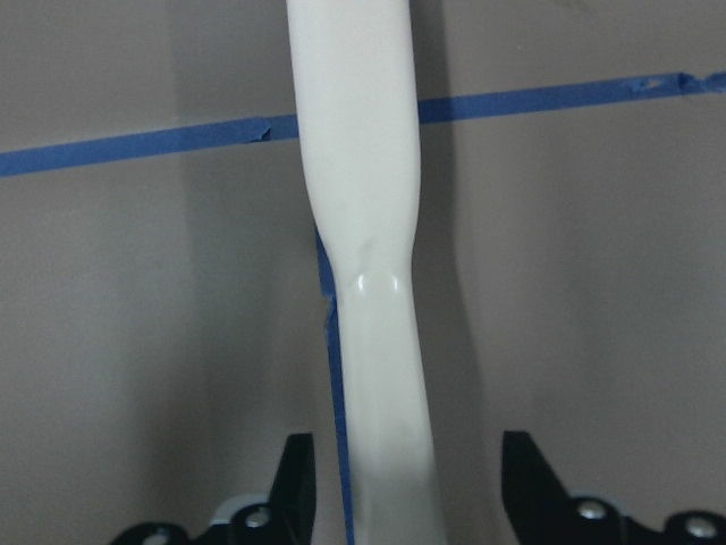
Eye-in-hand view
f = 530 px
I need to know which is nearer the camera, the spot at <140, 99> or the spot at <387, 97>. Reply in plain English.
Of the spot at <140, 99> and the spot at <387, 97>, the one in front from the camera's view is the spot at <387, 97>.

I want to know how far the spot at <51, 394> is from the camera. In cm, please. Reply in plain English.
From the viewpoint of this photo, the spot at <51, 394> is 21.4cm away.

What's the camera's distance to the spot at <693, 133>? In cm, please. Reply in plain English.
In this image, the depth of the spot at <693, 133> is roughly 21.7cm.

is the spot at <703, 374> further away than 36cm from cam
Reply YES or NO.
NO

